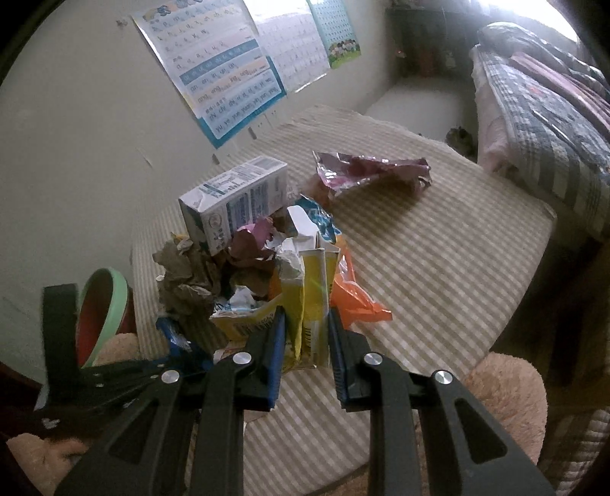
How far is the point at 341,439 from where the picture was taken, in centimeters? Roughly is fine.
15
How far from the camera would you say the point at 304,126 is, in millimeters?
428
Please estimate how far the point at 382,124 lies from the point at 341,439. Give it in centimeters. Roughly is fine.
45
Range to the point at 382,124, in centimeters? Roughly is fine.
36
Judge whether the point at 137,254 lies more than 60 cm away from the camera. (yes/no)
no
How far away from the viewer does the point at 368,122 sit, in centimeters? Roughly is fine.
37
